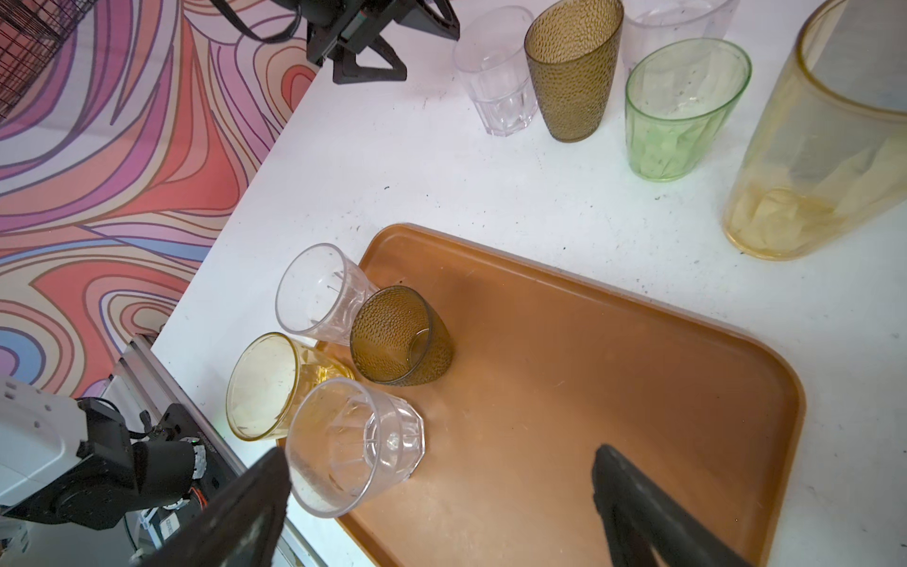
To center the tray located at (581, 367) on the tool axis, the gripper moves 12.0 cm right and 8.5 cm down.
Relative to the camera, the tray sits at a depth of 25.6 cm.
